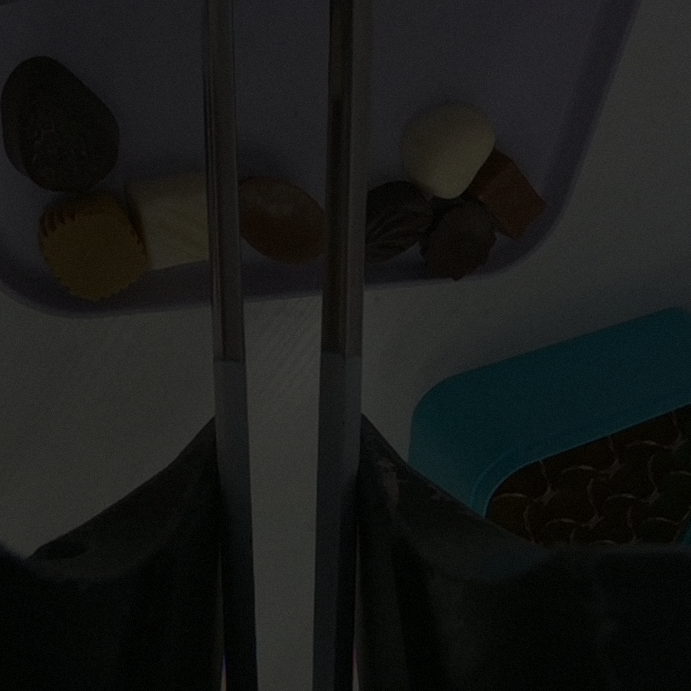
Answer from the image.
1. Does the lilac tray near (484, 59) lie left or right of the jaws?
right
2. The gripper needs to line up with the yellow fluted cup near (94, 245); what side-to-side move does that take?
left: 56 mm
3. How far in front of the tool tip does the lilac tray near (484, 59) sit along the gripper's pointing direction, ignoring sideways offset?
132 mm
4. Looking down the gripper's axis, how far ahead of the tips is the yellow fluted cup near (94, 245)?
56 mm
